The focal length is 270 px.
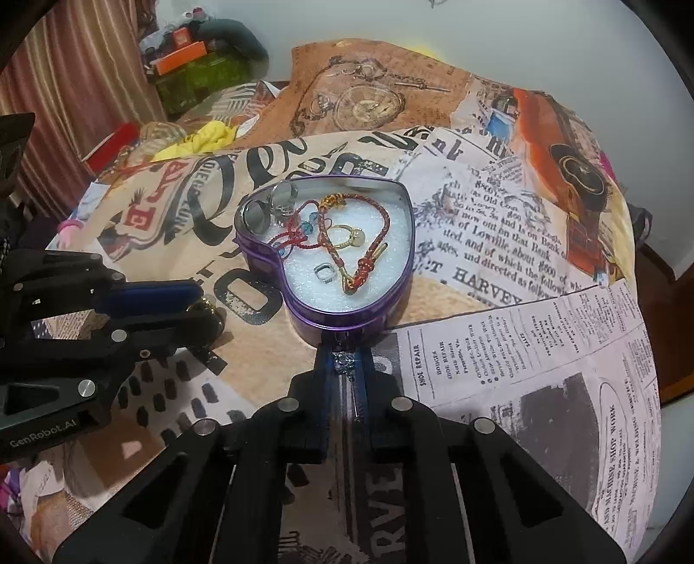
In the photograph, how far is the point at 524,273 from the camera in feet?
0.474

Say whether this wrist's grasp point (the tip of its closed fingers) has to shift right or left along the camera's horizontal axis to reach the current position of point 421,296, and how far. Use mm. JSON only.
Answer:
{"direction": "right", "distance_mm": 45}

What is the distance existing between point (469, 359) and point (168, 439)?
149 millimetres

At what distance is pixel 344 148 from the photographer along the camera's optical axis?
208mm

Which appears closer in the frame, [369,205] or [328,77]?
[369,205]

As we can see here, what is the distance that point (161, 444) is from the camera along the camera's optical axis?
0.285ft

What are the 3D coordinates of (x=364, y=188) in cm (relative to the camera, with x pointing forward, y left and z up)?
(15.6, -1.6, 6.0)

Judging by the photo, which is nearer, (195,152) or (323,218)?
(323,218)

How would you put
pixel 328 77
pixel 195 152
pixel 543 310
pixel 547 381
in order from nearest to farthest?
pixel 547 381
pixel 543 310
pixel 328 77
pixel 195 152

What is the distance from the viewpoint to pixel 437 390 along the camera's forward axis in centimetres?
11.0

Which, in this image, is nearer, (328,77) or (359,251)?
(359,251)

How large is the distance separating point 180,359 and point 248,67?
1.804 metres

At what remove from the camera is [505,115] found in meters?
0.392

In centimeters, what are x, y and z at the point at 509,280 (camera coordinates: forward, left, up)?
(14.3, -10.6, 0.4)

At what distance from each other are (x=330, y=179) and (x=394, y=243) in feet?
0.193

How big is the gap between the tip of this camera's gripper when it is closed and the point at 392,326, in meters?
0.032

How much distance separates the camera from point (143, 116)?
3.530ft

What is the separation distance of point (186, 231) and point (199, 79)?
4.689 ft

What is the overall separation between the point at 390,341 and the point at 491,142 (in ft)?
0.948

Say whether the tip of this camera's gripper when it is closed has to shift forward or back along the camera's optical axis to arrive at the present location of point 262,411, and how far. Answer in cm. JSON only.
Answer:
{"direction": "back", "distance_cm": 5.6}

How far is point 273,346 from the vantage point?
129mm

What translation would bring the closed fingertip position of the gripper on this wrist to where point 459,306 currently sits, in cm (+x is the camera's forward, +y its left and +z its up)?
(0.8, -6.5, 2.5)

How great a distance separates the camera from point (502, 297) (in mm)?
138

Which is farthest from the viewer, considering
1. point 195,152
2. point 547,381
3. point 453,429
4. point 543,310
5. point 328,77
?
point 195,152

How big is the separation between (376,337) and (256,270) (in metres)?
0.075

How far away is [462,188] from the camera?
7.20 inches

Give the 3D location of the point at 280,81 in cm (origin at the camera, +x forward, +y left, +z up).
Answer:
(70.1, 19.5, 69.6)
